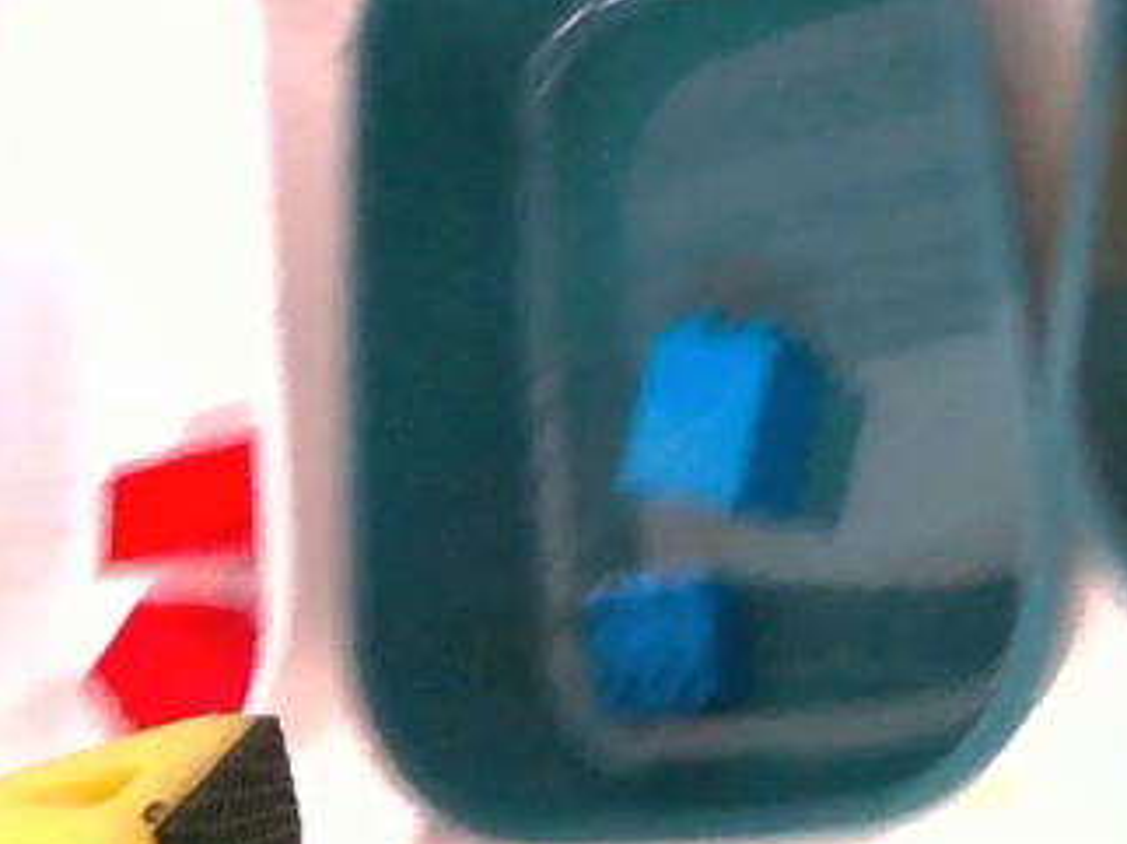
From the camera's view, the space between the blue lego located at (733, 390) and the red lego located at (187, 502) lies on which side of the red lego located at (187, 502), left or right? right
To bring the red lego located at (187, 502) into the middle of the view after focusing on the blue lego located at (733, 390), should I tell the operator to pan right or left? left
